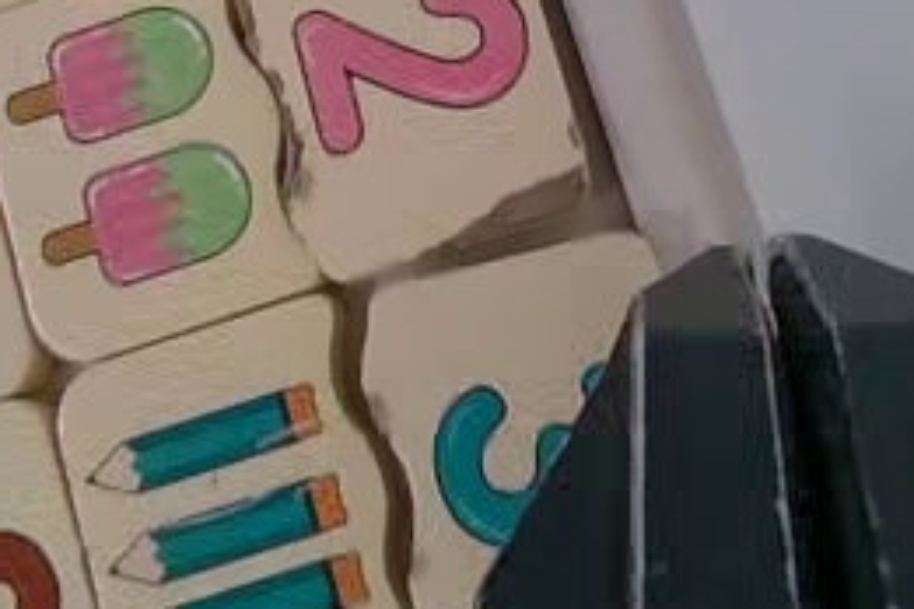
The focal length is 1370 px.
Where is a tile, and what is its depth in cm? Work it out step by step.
Position in the image: (225, 488)
Opposite edges: (91, 567), (382, 487)
Span in the image = √((382 - 91)² + (567 - 487)²) = 302 px
Real span ≈ 2.8 cm
Distance = focal length × real span / span in the image = 1370 × 2.8 / 302 = 12.7 cm
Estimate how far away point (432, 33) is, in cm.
12.9
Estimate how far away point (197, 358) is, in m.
0.13
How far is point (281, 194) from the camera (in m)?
0.13
